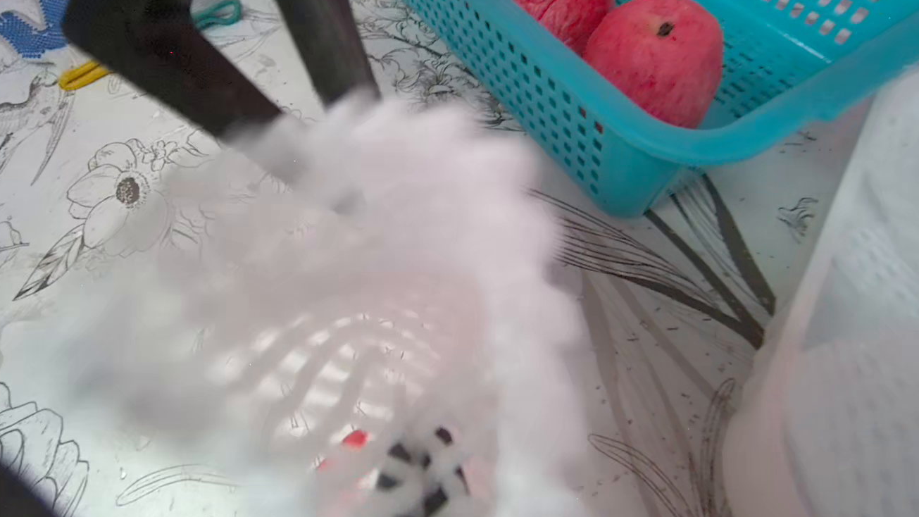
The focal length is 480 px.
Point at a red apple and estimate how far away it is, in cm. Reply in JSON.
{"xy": [656, 47], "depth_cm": 23.7}
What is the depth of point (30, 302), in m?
0.273
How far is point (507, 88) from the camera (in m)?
0.286
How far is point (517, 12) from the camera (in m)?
0.209
